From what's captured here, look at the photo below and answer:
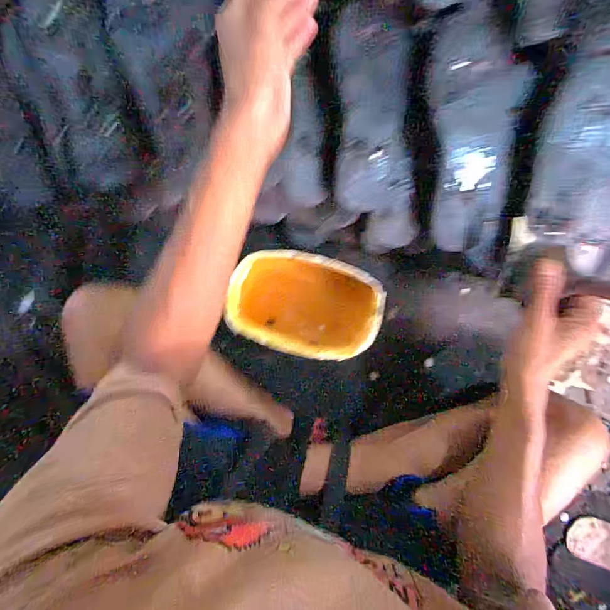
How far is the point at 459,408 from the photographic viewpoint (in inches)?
18.18

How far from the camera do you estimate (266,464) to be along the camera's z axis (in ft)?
1.553

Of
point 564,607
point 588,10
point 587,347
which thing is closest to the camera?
point 588,10

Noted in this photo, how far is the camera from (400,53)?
0.416m

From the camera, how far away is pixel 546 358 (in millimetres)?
392

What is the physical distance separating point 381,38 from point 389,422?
1.523ft

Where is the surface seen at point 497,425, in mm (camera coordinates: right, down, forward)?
(222, 139, 425)

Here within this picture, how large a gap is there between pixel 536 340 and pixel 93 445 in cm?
42.5

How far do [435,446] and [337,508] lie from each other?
143mm

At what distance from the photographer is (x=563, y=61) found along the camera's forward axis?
0.398m

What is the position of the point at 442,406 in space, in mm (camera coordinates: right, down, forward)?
(176, 131, 474)

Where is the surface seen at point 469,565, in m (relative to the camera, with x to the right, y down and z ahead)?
(0.175, 0.277, 0.392)

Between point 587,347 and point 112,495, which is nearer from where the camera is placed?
point 112,495

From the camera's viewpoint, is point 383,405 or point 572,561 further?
point 572,561

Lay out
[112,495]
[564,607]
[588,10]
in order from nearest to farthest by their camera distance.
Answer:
[112,495] < [588,10] < [564,607]

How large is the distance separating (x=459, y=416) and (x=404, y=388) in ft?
0.244

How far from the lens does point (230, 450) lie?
1.544 feet

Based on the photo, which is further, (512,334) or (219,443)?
(219,443)

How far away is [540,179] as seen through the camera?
43.6 cm

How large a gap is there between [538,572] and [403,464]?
0.161m

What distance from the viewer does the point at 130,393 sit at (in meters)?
0.289

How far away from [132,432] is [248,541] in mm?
118

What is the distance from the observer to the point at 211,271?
33.4 centimetres
